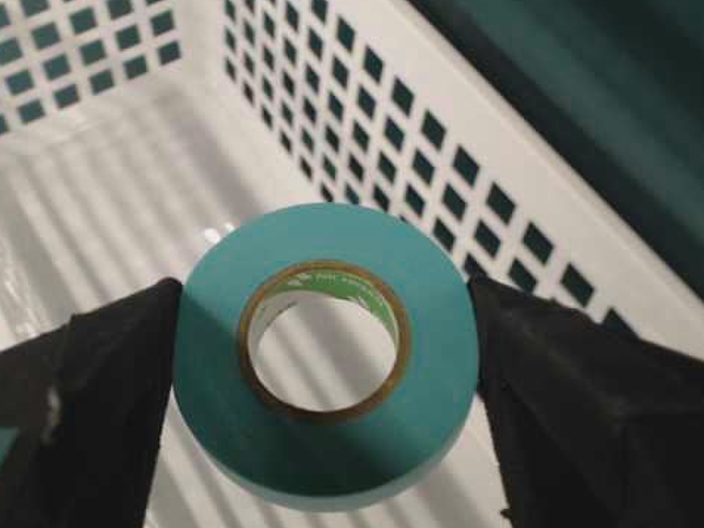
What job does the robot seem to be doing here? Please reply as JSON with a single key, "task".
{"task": "placing a roll of tape into a basket or taking it out"}

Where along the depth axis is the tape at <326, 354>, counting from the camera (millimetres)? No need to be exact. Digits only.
345

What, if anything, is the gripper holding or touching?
A teal roll of tape.

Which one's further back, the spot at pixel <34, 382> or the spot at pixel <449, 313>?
spot at pixel <449, 313>

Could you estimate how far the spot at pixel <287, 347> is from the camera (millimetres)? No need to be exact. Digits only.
346

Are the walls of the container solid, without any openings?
No, they have holes.

